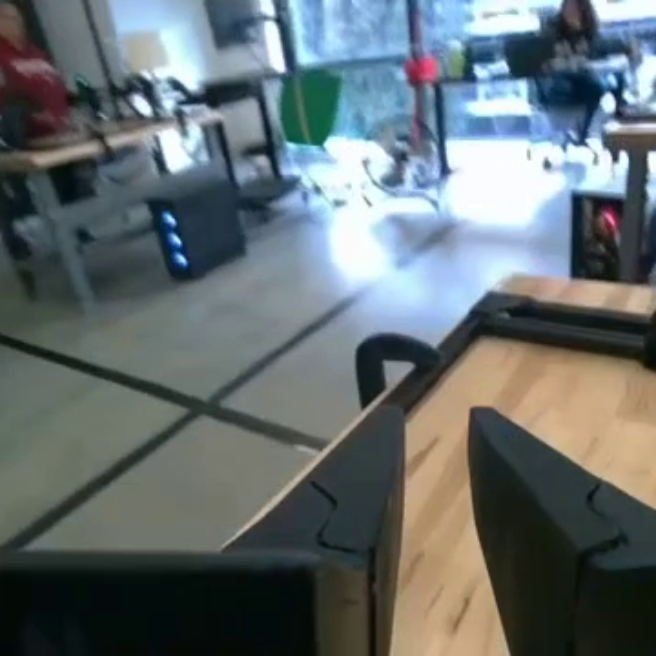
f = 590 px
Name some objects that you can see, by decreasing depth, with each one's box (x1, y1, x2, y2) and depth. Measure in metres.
green chair: [279, 69, 343, 199]; 4.658 m
black computer tower: [149, 169, 246, 281]; 3.346 m

